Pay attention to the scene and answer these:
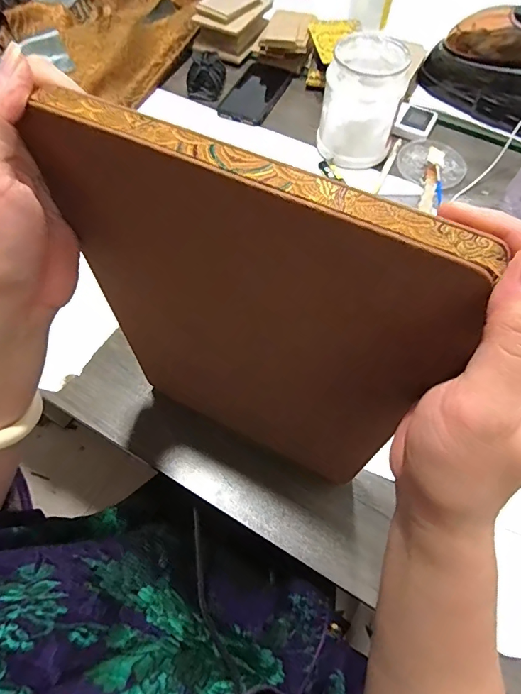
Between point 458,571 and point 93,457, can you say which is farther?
point 93,457

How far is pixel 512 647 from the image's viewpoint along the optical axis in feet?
1.214

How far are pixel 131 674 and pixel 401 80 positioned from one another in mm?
689

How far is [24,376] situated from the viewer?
0.901 ft

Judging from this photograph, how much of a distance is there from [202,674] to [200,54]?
856 mm

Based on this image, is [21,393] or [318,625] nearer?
[21,393]

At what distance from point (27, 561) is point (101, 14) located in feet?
2.877

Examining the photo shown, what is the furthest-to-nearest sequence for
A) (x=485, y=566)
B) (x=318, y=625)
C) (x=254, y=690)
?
(x=318, y=625) > (x=254, y=690) > (x=485, y=566)

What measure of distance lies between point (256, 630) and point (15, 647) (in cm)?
23.9

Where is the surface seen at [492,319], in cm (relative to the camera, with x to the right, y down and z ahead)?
(8.0, -0.9, 14.6)

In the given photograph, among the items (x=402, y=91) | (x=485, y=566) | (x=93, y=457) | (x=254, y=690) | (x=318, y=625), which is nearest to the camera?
(x=485, y=566)

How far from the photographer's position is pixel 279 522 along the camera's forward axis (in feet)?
1.379

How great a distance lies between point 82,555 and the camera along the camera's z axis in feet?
1.013

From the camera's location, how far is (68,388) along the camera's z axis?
0.486m

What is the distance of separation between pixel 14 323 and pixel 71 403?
26.6 centimetres

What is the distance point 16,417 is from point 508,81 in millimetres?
853

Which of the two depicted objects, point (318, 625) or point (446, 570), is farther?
point (318, 625)

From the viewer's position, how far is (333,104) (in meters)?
0.608

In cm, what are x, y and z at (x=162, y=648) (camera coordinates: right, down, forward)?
(-6.1, 18.7, 26.4)

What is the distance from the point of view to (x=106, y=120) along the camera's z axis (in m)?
0.185

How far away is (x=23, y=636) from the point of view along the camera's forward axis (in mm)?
221

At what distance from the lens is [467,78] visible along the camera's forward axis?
2.393 feet

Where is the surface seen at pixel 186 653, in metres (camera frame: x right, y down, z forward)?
(-0.048, 0.198, 0.274)
